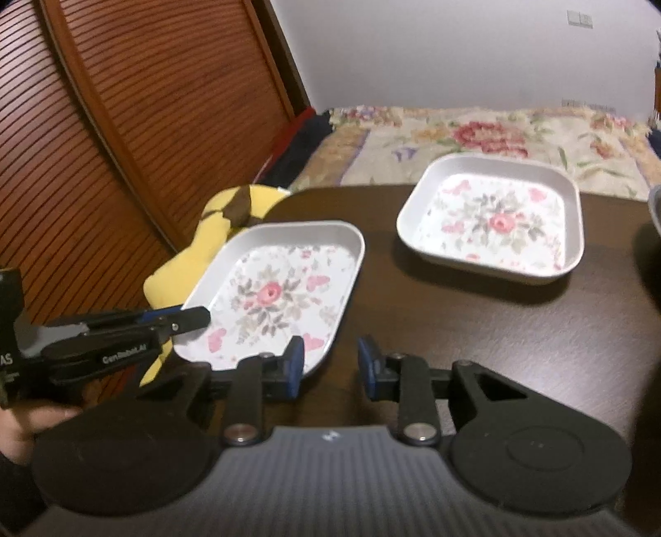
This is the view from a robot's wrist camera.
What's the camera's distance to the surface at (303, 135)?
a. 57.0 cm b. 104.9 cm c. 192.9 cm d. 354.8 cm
b. 104.9 cm
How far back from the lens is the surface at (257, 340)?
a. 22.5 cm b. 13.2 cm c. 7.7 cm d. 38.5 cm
a. 22.5 cm
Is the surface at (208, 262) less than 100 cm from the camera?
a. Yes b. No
a. Yes
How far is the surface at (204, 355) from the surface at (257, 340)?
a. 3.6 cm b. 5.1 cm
b. 5.1 cm
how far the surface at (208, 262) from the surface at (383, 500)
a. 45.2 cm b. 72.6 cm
a. 45.2 cm
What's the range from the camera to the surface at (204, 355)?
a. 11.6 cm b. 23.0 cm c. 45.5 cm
b. 23.0 cm
